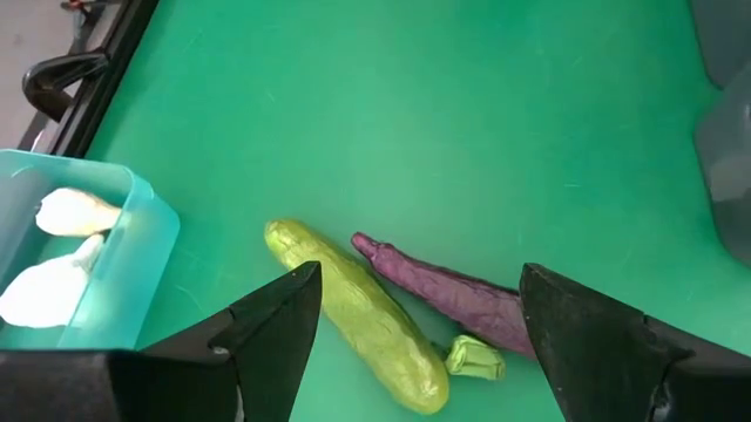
<question>I need the garlic bulb located at x=76, y=215 at the eggplant located at x=475, y=303. Do I move it left or right in the picture?</question>
<answer>right</answer>
<question>Which side of the image would the green cucumber located at x=379, y=329 move toward on its way to the garlic bulb located at x=76, y=215, the left or the right?</question>
<answer>left</answer>
<question>quick one: in the image, would the garlic bulb located at x=76, y=215 go down or up to get to the eggplant located at x=475, y=303?</question>
<answer>down</answer>
<question>Should the gripper go up or down in the frame to approach the green cucumber located at x=379, y=329?</question>
<answer>down</answer>
<question>Suppose the gripper extends 4 cm forward. Do the fingertips end up beyond the point level with the eggplant located at x=475, y=303? Answer yes or no.</question>
<answer>no</answer>
